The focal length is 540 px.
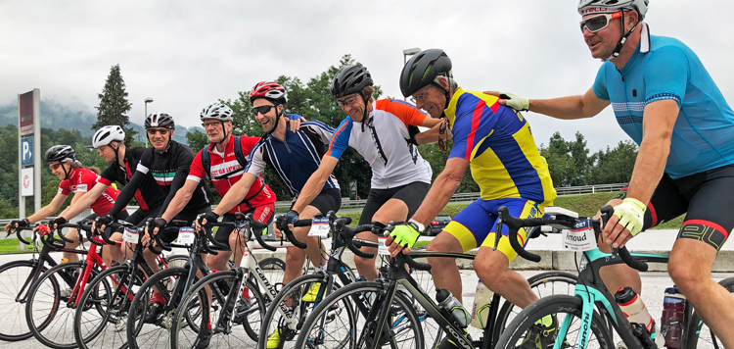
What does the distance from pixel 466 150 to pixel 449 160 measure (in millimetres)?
114

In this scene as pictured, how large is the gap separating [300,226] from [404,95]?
1.34 meters

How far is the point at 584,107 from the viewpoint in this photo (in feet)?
11.2

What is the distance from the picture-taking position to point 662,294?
6.49 metres

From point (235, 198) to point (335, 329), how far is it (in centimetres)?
189

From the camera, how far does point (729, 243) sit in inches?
430

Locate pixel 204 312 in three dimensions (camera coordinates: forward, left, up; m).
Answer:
(4.28, 1.30, -1.10)

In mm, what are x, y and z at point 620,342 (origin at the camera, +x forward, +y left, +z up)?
(2598, -1232, -814)

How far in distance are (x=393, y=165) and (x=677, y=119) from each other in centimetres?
225

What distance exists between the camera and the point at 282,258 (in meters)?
9.59

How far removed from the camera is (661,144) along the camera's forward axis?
2381mm

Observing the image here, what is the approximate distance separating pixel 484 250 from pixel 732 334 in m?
1.23

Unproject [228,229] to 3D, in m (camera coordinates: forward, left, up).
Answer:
(4.77, 1.23, -0.49)

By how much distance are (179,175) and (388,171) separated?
2221 millimetres

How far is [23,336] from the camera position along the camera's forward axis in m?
5.56

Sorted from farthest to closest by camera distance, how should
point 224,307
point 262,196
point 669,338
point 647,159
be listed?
point 262,196 → point 224,307 → point 669,338 → point 647,159

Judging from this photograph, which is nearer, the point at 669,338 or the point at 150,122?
the point at 669,338

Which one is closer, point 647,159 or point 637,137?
point 647,159

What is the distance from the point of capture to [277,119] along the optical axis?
4.93 meters

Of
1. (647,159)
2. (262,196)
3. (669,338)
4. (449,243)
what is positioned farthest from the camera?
(262,196)

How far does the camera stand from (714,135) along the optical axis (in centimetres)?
269

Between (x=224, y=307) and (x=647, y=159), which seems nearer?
(x=647, y=159)

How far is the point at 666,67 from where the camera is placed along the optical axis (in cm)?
252
